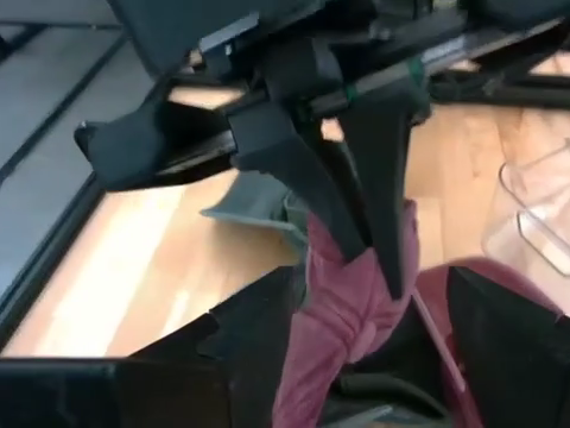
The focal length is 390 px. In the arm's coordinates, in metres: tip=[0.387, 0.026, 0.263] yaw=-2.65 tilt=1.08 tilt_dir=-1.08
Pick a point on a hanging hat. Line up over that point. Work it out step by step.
Hanging hat: at (353, 302)
Where the gripper would land: (364, 359)
Error right in the picture ~ -0.005 m
Error up in the picture ~ 0.016 m
Picture right, in the arm's axes = (cos(yaw), sin(yaw)) = (cos(-2.65), sin(-2.65)) = (-0.882, -0.472)
Picture up, in the arm's axes = (-sin(yaw), cos(yaw)) = (0.472, -0.882)
Move = error right * picture right + error up * picture up = -0.005 * (-0.882, -0.472) + 0.016 * (0.472, -0.882) = (0.012, -0.012) m
Target = tip + move = (0.387, 0.026) + (0.012, -0.012) = (0.399, 0.014) m
Distance to move = sqrt(0.012**2 + (-0.012)**2) = 0.017 m
Lined up already (within 0.02 m)? 0.017 < 0.02, so yes
